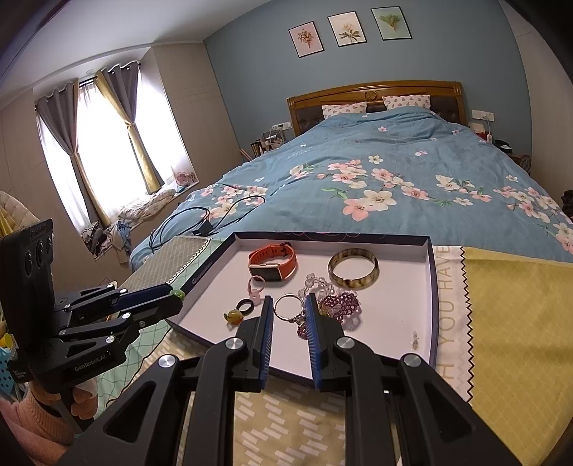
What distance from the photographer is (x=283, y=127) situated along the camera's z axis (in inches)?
90.15

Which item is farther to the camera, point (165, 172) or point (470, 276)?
point (165, 172)

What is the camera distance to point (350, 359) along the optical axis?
71 millimetres

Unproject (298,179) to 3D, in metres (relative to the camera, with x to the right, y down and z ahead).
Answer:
(0.035, -0.228, 0.709)

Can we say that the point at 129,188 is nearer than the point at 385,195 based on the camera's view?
No

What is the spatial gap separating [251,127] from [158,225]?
165.3 cm

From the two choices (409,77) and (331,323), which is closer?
(331,323)

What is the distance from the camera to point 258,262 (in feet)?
1.042

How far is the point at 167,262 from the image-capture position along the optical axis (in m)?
0.413

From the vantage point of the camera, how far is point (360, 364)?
0.067 m

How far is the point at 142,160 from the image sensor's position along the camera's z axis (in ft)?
6.383

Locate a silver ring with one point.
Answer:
(287, 307)

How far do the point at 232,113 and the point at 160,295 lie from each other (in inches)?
118.24

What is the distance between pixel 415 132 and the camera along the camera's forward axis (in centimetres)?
114.6

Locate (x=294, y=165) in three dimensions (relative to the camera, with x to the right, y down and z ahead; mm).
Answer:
(33, -369, 934)

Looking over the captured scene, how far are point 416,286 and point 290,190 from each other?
1.623 ft

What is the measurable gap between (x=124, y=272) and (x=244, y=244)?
1970 mm

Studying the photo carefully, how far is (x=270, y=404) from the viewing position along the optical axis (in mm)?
155
